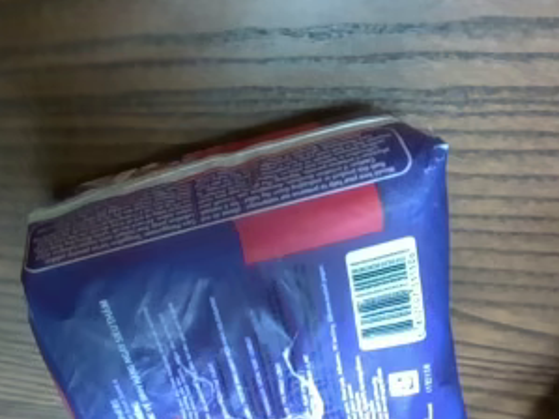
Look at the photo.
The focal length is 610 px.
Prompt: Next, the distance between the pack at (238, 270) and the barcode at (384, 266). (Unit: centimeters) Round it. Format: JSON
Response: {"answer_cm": 4}

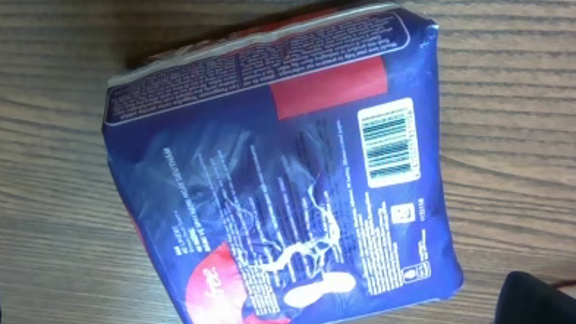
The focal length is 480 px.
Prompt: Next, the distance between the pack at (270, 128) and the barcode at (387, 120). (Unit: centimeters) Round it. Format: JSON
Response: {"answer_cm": 4}

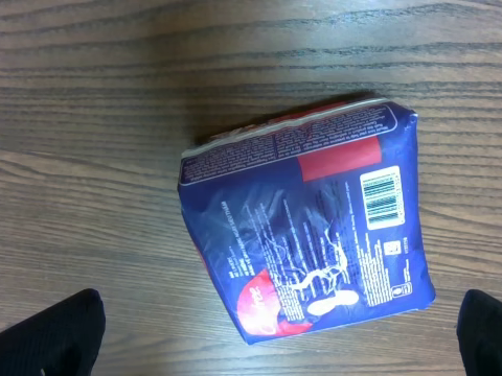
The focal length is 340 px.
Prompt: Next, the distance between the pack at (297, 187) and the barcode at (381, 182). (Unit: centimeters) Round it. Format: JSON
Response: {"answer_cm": 4}

